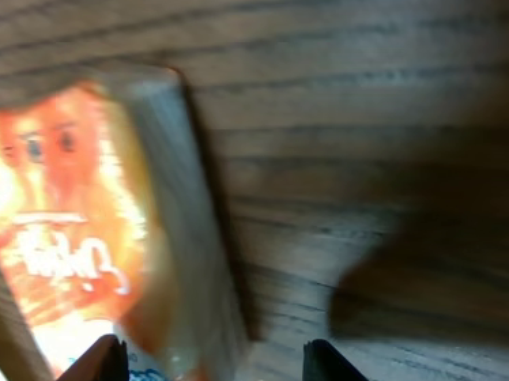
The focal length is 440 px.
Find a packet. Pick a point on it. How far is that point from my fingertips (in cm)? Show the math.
Where the fingertips would meet: pixel (225, 359), depth ≈ 9.5 cm
Packet: pixel (80, 170), depth ≈ 7.9 cm
Forward = object depth - fingertip depth = 7.9 - 9.5 = -1.6 cm
Right of the fingertips ≈ -2.6 cm
Down from the fingertips ≈ -4.0 cm
Total distance = √(forward² + right² + down²) = √((-1.6)² + (-2.6)² + (-4.0)²) = 5.0 cm
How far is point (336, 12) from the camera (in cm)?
7.3
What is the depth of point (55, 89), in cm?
10.9
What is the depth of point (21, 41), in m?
0.107
